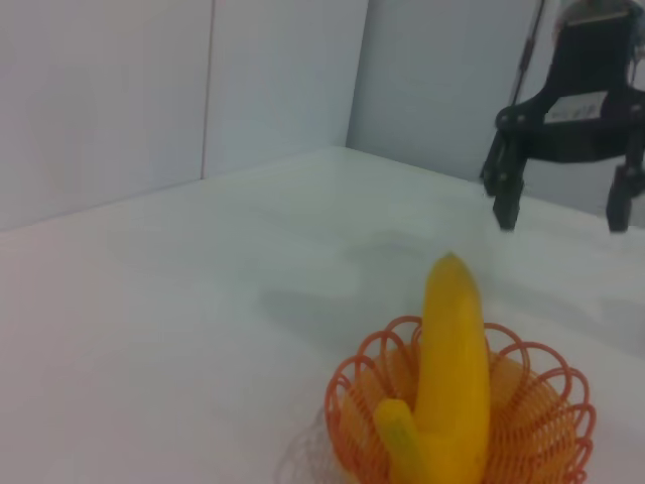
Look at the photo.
- camera distance the spot at pixel (272,138) minus the basket near (550,404): 50.8cm
- camera range to the spot at pixel (290,439): 36.0cm
- estimated depth of the spot at pixel (84,394): 37.2cm
- deeper of the spot at pixel (564,229) and the spot at pixel (113,225): The spot at pixel (564,229)
- the spot at pixel (231,232) range from camera: 63.3cm
